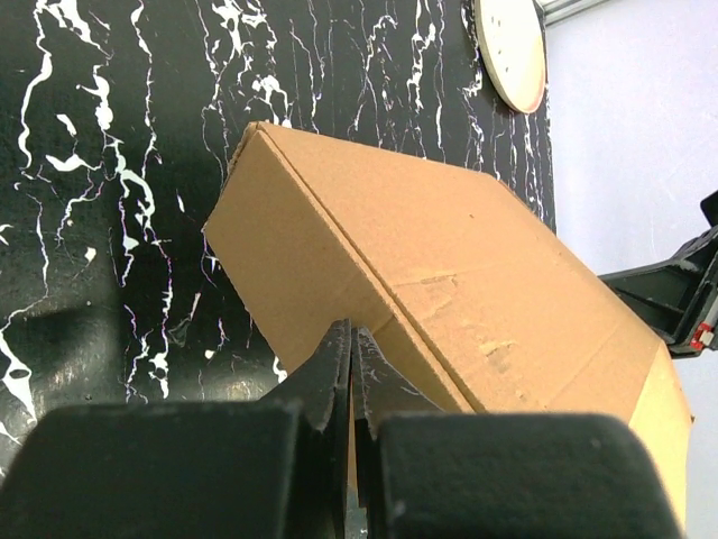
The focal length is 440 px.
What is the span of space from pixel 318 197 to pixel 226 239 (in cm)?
5.5

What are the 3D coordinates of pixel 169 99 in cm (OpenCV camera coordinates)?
(-11.6, -10.6, 26.4)

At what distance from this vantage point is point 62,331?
0.219 metres

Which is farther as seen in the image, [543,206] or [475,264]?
[543,206]

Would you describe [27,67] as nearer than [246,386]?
Yes

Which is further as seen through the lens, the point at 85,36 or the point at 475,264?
the point at 85,36

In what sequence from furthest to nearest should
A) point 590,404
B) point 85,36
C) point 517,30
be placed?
point 517,30, point 85,36, point 590,404

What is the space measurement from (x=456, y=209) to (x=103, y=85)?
207mm

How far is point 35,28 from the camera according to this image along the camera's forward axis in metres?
0.216

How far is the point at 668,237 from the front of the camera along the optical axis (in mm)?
674

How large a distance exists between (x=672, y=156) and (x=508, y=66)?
0.999 feet

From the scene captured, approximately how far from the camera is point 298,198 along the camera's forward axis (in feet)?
0.553

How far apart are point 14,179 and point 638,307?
0.407 meters

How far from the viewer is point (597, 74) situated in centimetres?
74.5

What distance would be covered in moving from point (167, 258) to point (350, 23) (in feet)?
0.884

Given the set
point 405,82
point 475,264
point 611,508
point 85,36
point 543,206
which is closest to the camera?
point 611,508

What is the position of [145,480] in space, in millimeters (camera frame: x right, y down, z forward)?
(-15, 15, 31)

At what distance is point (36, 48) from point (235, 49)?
11.9 cm

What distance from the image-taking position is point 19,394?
0.205 meters

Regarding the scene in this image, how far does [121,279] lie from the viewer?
24.1 cm

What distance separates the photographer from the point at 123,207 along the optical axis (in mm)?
243

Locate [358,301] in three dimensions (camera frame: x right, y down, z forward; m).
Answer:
(-0.001, 0.010, 0.152)

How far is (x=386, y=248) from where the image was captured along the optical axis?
170mm
